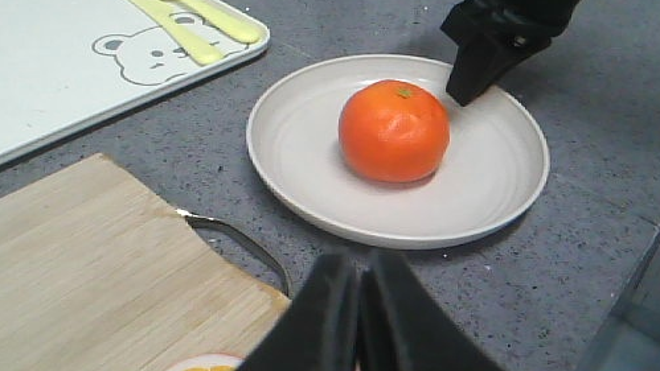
In this picture, how far from the camera is the orange at (393, 123)? (Unit: inches) Format: JSON
Answer: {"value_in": 16.1}
Which is the more distant of the tray at (44, 53) and the plate at (491, 176)? Format: JSON
Answer: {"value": "tray"}
the orange at (393, 123), width
(Unit: inches) Format: JSON
Answer: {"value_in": 2.8}
Estimate the real-world distance between the tray at (44, 53) and the plate at (491, 176). (Unit: inches) Format: JSON
Answer: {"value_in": 14.3}
